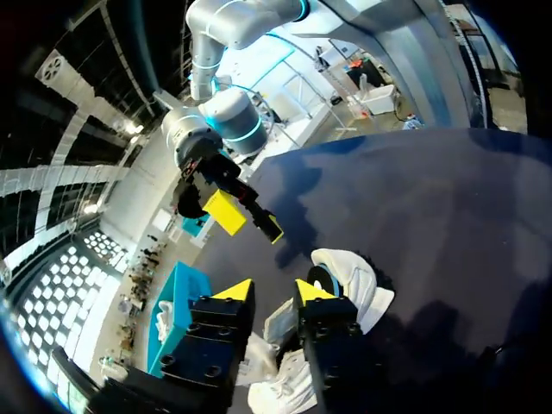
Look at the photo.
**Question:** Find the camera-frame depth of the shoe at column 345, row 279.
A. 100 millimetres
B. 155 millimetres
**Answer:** B

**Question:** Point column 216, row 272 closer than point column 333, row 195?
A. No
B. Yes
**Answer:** A

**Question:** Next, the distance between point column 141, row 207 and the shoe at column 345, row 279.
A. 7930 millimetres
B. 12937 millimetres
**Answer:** A

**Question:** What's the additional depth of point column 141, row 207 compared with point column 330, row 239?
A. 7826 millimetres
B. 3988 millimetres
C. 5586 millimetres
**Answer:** C

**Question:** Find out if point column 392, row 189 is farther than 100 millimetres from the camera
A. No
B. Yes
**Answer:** B

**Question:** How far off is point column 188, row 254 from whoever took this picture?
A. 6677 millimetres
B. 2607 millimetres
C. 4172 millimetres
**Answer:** C

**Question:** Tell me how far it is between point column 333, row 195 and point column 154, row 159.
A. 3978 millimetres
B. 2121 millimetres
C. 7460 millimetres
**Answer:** C

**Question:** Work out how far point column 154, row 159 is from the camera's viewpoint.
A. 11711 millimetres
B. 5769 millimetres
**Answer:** B

